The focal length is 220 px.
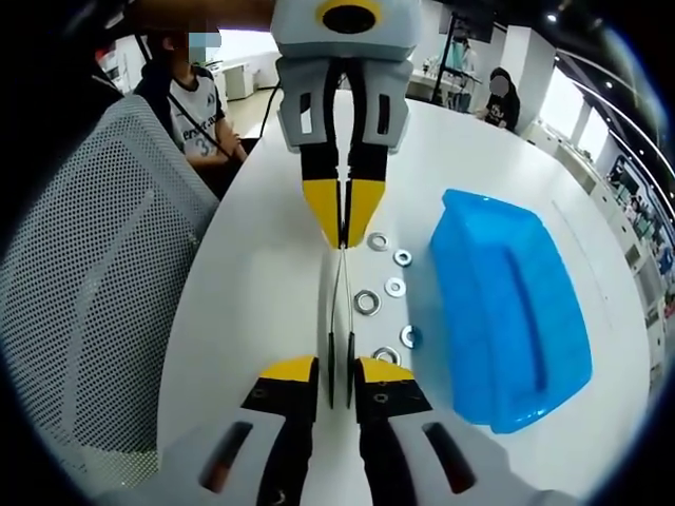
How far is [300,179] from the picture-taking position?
0.757 feet

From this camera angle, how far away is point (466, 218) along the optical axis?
0.168 m

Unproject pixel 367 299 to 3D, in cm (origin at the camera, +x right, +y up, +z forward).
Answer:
(1.8, -3.0, 15.4)

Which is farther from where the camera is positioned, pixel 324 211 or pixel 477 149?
pixel 477 149

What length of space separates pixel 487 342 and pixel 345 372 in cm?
8.4

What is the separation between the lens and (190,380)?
105 millimetres

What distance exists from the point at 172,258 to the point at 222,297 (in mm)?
80

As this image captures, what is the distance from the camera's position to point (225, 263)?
0.529 feet

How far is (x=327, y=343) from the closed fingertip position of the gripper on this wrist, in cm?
1.7

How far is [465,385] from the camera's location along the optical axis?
10.3cm

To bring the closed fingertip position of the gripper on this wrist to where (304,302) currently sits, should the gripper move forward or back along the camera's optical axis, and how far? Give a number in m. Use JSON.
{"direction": "forward", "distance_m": 0.024}

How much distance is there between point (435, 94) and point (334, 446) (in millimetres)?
2283

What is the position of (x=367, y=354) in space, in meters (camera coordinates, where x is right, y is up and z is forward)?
(0.017, -0.061, 0.131)

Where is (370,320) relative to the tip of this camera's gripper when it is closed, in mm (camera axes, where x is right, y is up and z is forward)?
(16, 19, 19)

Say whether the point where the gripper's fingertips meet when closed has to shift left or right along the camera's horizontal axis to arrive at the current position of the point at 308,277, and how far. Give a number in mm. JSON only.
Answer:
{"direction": "left", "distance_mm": 28}

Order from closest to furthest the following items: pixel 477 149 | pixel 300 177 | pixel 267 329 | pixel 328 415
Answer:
1. pixel 328 415
2. pixel 267 329
3. pixel 300 177
4. pixel 477 149

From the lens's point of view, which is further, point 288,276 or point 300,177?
point 300,177

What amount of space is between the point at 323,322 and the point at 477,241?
0.162m

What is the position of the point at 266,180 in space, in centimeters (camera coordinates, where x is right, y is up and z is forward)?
(-8.2, 8.5, 22.7)

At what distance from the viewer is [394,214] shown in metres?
0.208

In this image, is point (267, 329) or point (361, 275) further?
point (361, 275)

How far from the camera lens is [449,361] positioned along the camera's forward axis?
12.9 centimetres

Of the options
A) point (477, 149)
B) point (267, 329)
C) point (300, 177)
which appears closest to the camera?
point (267, 329)

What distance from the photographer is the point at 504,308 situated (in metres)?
0.152

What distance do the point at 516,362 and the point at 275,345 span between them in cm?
18.3

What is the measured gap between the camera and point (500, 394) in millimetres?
71

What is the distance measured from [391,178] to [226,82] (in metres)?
4.244
